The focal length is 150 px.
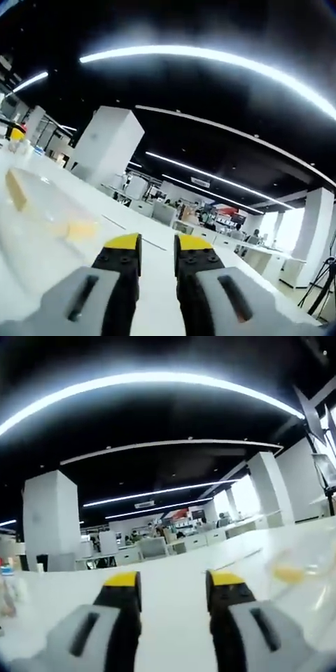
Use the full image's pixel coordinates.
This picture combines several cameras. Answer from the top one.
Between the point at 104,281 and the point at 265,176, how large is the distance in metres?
4.255

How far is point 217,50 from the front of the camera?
4.017ft

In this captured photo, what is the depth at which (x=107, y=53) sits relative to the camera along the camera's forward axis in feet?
5.580

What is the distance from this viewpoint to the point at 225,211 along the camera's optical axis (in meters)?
4.556

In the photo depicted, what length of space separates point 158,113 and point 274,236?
5.582 meters

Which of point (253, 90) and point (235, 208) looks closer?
point (253, 90)

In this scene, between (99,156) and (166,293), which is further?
(99,156)

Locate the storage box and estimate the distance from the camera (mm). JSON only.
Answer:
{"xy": [41, 213], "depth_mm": 231}

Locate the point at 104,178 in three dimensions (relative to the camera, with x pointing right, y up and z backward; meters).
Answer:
(-1.394, -0.220, -3.013)

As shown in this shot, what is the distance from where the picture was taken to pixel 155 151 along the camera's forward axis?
16.104 ft

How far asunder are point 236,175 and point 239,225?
1.695 metres

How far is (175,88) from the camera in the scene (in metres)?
2.327

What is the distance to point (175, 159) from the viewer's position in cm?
483.5

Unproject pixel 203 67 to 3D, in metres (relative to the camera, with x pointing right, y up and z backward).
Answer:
(0.530, 1.431, -1.716)

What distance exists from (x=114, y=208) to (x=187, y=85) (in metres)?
2.202

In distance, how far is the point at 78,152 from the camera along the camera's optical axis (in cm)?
303.5

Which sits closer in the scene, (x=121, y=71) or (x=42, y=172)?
(x=42, y=172)

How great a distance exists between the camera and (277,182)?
3.323 m
